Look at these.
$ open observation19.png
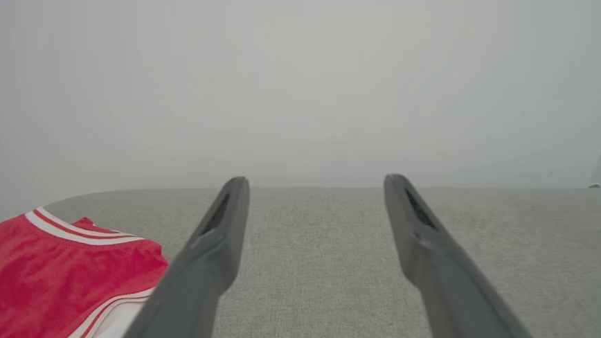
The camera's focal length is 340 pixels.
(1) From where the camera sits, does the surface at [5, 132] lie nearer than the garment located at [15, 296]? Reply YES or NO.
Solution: NO.
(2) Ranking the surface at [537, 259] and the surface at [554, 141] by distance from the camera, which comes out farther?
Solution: The surface at [554, 141].
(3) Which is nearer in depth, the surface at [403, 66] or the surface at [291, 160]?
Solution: The surface at [403, 66].
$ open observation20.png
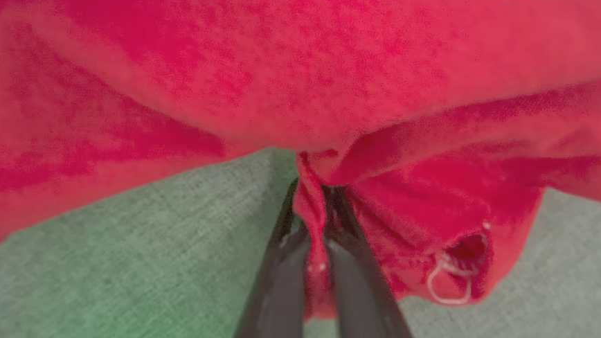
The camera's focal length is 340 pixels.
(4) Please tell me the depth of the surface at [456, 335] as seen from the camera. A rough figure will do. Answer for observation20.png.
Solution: 4 inches.
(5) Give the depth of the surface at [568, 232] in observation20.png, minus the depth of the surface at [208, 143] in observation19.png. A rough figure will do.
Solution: -19 inches.
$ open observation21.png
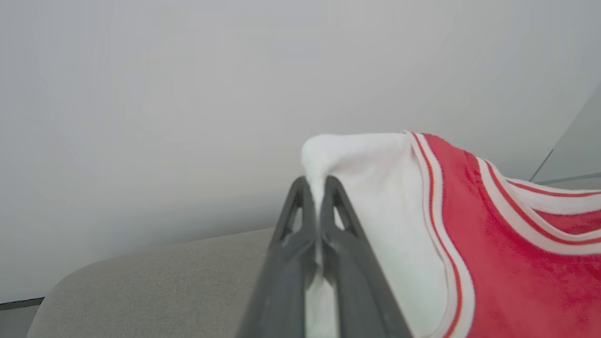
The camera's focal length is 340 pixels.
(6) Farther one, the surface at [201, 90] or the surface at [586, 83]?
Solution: The surface at [586, 83].
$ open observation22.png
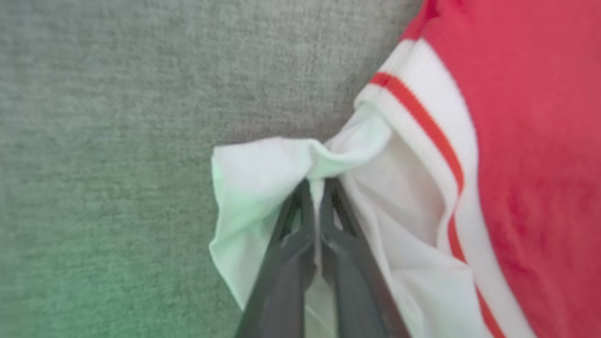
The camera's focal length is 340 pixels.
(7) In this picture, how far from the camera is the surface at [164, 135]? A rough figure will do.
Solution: 3 inches.
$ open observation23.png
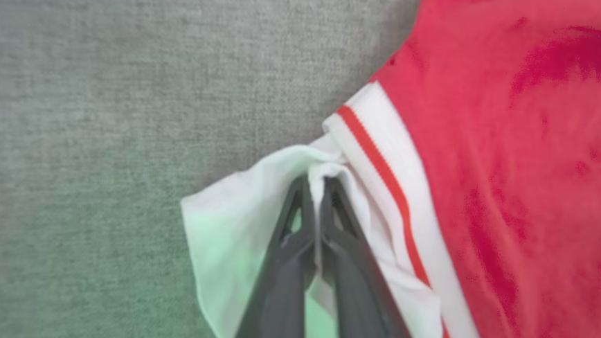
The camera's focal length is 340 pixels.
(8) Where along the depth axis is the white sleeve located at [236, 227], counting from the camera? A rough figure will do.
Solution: 4 inches.
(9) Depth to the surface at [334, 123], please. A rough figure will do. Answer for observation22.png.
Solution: 4 inches.
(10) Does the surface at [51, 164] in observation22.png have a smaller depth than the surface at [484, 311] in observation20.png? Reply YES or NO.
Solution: YES.
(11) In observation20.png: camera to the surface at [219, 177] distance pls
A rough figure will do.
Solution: 3 inches.
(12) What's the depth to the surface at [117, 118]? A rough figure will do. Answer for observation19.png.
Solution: 22 inches.
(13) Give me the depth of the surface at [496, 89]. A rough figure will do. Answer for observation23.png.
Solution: 5 inches.
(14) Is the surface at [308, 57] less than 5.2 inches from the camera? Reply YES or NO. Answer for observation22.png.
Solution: YES.
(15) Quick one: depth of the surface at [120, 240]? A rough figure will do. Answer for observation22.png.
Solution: 3 inches.
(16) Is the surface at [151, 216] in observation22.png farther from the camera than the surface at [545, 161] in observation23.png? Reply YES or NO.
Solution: NO.
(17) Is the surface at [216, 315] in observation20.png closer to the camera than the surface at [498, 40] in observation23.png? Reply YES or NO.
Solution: YES.
